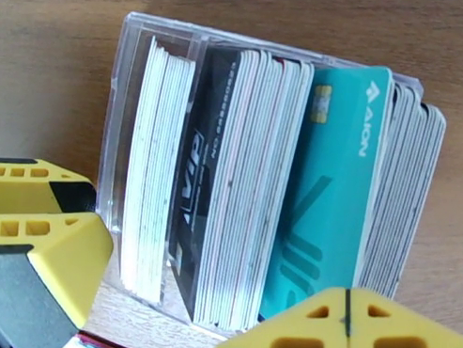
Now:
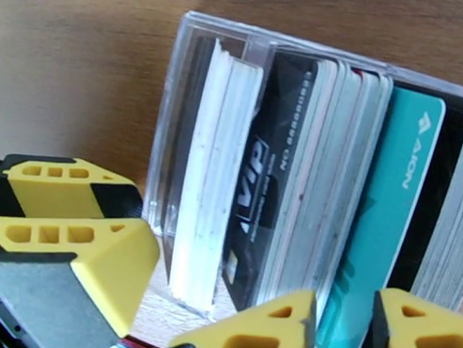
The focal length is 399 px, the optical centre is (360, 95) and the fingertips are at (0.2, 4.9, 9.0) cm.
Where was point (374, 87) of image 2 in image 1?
[295, 73]
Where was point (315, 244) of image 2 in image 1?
[247, 230]
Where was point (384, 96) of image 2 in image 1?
[306, 82]
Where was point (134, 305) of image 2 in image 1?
[90, 296]
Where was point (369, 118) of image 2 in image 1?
[292, 105]
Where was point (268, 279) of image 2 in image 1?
[205, 267]
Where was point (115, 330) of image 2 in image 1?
[73, 321]
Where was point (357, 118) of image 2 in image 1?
[280, 104]
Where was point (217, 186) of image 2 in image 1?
[157, 177]
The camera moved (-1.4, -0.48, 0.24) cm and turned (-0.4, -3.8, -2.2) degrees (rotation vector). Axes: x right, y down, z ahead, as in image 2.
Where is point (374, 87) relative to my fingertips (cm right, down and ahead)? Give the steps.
Same point in image 1: (295, 73)
Lens distortion: small
Without the rotation = (295, 73) rotated by (0.4, 3.8, 2.2) degrees = (323, 68)
Parallax in x = 323 - 374 = -51 px
Pixels from centre = 323 - 360 = -37 px
Depth = (focal length * move right - pixels from centre * move ahead) / parallax = (399 * (-1.4) - (-37) * 0.24) / (-51) = (-558.6 - (-8.88)) / (-51) = -549.72 / (-51) = 10.8 cm
Right of the camera = (x - centre x) * depth / focal length = (374 - 360) * 10.8 / 399 = 0.4 cm
Down from the camera = (y - centre y) * depth / focal length = (87 - 95) * 10.8 / 399 = -0.2 cm
Offset = (right, down, depth) - fingertips = (0.4, -0.2, 10.8) - (0.2, 4.9, 9.0) = (0.2, -5.1, 1.8) cm
If I closed now, would that point be between the fingertips? no
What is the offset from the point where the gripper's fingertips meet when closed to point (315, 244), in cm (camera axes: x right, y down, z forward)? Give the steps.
Same point in image 1: (247, 230)
Lens distortion: too large to triangulate
Depth by eye ≈ 10.1 cm
Right of the camera ≈ -1.2 cm
Down from the camera ≈ 4.0 cm
Offset = (right, down, depth) - fingertips = (-1.2, 4.0, 10.1) - (0.2, 4.9, 9.0) = (-1.4, -0.9, 1.1) cm
If I closed now, would that point be between the fingertips? maybe
